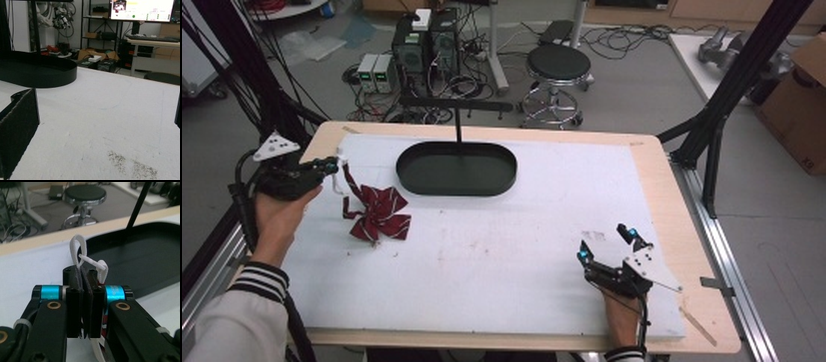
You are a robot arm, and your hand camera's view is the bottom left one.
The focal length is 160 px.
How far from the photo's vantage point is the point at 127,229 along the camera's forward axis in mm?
381

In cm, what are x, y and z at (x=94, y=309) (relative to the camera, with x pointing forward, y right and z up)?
(8.2, 0.2, -1.8)

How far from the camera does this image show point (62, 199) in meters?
2.088

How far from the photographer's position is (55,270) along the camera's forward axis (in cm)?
31.9

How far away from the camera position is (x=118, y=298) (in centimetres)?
8.5

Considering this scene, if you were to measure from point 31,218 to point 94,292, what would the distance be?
1734mm

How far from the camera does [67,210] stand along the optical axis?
74.19 inches

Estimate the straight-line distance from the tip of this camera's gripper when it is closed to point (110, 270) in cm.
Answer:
22.8

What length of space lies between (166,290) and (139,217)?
307 mm

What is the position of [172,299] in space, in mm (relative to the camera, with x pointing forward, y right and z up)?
(302, 138, -47)

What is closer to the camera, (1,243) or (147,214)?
(147,214)

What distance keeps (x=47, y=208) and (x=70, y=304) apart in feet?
6.655

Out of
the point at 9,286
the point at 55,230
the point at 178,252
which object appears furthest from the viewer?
the point at 55,230

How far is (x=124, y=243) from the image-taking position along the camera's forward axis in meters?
0.403

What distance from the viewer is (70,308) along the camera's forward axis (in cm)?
8.2

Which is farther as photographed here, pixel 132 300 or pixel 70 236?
pixel 70 236

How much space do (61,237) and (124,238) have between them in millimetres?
156

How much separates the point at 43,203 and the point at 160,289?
2.018 meters

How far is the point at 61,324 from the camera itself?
0.060 metres

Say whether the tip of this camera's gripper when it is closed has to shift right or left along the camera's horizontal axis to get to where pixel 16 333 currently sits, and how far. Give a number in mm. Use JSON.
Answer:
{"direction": "left", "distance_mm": 17}

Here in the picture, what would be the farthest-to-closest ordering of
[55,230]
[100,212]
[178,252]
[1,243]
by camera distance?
[100,212]
[55,230]
[1,243]
[178,252]

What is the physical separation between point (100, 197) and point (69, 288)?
1.194 meters

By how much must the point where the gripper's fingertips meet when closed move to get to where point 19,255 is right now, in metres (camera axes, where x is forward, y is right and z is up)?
(0.223, -0.144, 0.043)

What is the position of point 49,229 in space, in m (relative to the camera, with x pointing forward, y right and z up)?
(1.582, -0.409, 0.424)

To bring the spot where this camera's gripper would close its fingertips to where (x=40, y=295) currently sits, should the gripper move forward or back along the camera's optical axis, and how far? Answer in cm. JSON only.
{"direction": "back", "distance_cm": 3.0}

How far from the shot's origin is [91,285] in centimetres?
8.9
